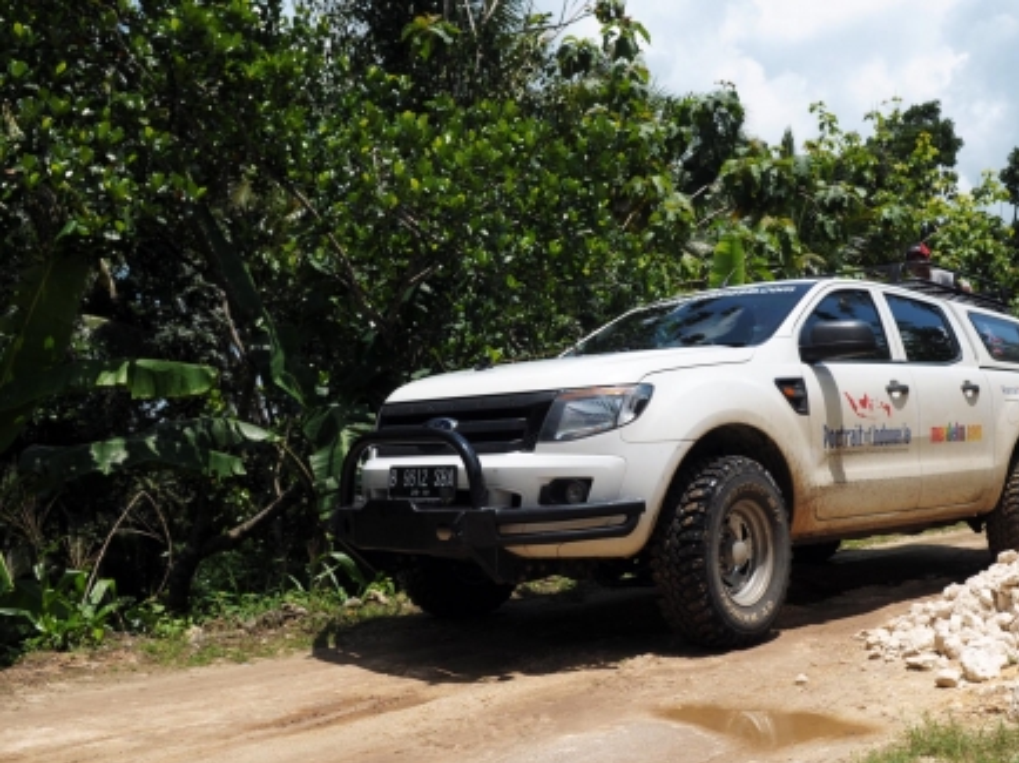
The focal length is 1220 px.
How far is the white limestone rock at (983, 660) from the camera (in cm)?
518.6
